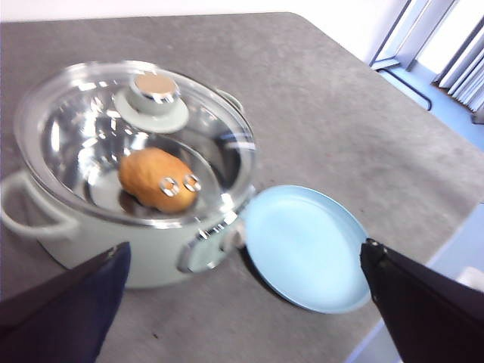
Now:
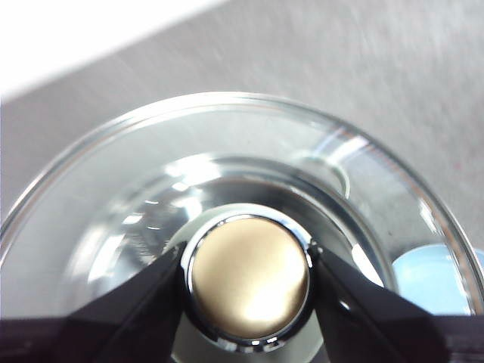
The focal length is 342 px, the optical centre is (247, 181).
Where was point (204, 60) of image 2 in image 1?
[158, 46]
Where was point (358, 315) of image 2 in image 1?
on the gripper
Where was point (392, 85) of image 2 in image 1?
[296, 100]
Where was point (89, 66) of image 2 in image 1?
[60, 23]
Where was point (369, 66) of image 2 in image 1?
[282, 85]
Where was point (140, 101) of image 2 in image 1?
[97, 56]
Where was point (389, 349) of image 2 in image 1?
on the gripper
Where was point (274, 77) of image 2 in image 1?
[211, 72]
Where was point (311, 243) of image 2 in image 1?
moved
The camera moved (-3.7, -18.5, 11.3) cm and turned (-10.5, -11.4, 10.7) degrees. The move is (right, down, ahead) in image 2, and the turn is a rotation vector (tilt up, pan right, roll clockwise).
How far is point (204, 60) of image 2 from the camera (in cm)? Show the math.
Match in image 1: (158, 46)
Lens distortion: small
With the camera's turn undone = (158, 46) rotated by (10.5, 11.4, -10.7) degrees = (193, -11)
Parallax in y = -11 − 60 = -71 px
Pixels from centre = -11 − 181 = -192 px
Depth = (focal length × move down − pixels from centre × move ahead) / parallax = (342 × (-18.5) − (-192) × 11.3) / (-71) = (-6327 − (-2169.6)) / (-71) = -4157.4 / (-71) = 58.6 cm
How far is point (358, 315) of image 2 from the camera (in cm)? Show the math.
Match in image 1: it moves with the camera, so can't triangulate
Depth ≈ 8.2 cm
